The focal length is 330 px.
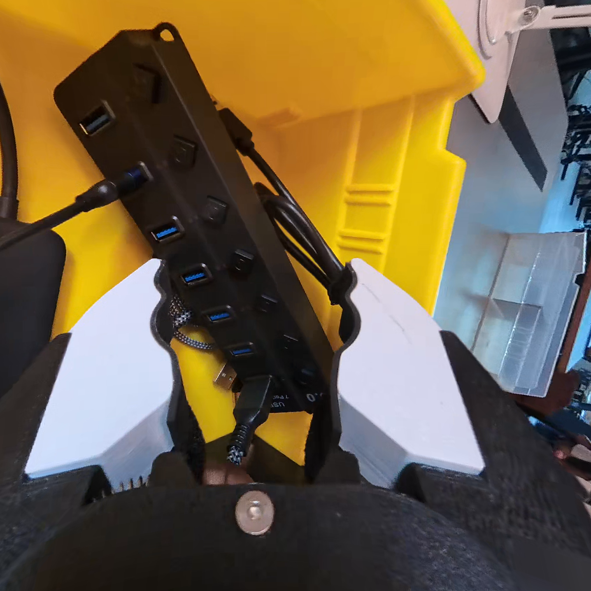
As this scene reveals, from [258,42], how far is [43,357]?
127 millimetres

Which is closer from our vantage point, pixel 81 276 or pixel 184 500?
pixel 184 500

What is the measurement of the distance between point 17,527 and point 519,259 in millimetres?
761

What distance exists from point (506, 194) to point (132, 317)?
0.675m

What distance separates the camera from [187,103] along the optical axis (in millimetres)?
99

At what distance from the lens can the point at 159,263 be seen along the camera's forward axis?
11.4cm

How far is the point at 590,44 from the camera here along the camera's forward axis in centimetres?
258.9

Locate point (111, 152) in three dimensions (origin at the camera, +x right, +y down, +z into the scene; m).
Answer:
(-0.067, -0.051, 0.109)

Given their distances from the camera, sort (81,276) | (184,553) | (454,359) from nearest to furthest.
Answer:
(184,553)
(454,359)
(81,276)

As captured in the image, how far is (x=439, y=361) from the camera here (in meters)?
0.085

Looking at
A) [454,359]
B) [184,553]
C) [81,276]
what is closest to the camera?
[184,553]

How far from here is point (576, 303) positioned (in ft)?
5.582

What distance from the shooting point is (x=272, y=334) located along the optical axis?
14.8 centimetres

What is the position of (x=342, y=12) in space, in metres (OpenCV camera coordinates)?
(0.014, -0.090, 0.105)

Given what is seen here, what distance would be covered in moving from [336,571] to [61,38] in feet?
0.564

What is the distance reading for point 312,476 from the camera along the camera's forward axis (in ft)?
0.629

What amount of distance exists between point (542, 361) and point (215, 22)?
67.1cm

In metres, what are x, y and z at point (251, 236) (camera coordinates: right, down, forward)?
(-0.018, -0.022, 0.122)

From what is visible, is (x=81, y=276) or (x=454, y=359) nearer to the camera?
(x=454, y=359)

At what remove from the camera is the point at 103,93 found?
9.9cm

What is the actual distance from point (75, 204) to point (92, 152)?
25 millimetres

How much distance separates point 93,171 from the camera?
12.7 centimetres
